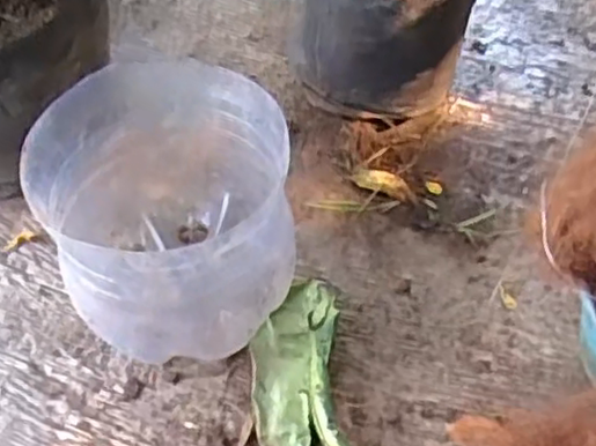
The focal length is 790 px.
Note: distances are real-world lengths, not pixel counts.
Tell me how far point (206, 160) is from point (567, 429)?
1.657 ft

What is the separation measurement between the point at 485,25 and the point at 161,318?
0.719 metres

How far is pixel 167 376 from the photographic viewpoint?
0.847m

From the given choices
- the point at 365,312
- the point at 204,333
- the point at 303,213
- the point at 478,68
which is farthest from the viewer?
the point at 478,68

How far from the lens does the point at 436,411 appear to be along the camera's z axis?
810 mm

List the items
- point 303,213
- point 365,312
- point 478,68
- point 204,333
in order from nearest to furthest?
point 204,333 → point 365,312 → point 303,213 → point 478,68

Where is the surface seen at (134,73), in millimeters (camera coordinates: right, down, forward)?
(-164, -150, 795)

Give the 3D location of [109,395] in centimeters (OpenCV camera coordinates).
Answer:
(-20.1, 18.4, 83.6)

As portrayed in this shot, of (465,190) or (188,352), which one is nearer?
(188,352)

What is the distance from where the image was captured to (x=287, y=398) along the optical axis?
2.697 ft

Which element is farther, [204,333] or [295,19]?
[295,19]

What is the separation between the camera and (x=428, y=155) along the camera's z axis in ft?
3.340

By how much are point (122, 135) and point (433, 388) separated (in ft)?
1.392

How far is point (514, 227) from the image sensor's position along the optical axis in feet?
3.183

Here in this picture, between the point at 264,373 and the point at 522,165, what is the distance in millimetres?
453

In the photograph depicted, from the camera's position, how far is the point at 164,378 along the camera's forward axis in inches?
33.29

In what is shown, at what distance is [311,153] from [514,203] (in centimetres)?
26.6

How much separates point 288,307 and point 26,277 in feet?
1.030

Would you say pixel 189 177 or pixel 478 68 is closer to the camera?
pixel 189 177

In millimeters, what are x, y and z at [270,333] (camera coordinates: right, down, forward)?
(-30, 120, 849)

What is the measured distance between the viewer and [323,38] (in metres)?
0.926

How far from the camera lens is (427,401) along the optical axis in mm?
818

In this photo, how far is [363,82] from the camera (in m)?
0.974
